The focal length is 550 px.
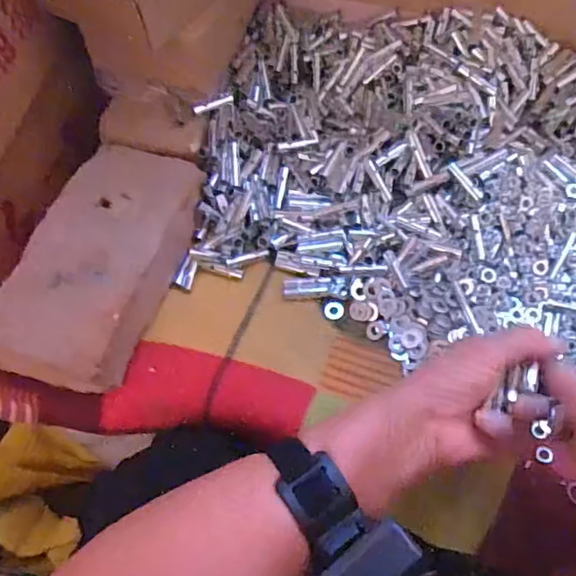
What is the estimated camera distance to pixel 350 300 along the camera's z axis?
499mm

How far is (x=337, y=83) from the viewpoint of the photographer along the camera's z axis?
23.83 inches

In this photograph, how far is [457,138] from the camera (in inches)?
20.40

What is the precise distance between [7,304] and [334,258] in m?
0.272

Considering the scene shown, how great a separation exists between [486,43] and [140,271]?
0.410 metres

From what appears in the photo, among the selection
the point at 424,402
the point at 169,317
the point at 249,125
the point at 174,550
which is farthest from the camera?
the point at 249,125

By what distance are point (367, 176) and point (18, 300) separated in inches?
12.58

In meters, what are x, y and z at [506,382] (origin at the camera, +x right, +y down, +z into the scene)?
(0.145, 0.063, 0.352)

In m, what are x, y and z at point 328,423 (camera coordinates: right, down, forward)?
(0.026, 0.086, 0.343)

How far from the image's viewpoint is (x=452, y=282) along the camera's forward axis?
1.571ft

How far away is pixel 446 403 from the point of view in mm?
340

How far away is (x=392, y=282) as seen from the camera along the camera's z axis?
1.602ft

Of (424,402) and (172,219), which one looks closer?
(424,402)

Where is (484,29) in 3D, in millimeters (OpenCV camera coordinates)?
(210, -274, 580)

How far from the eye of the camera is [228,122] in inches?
21.85

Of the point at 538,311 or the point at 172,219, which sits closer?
the point at 538,311

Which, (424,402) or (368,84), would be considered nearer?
(424,402)

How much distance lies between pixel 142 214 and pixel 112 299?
0.299 feet

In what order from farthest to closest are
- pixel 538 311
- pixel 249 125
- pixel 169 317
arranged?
1. pixel 249 125
2. pixel 169 317
3. pixel 538 311

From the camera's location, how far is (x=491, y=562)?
54.0cm

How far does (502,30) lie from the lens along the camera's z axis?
575 millimetres

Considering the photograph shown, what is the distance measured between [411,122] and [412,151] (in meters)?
0.032

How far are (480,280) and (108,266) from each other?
1.042 feet
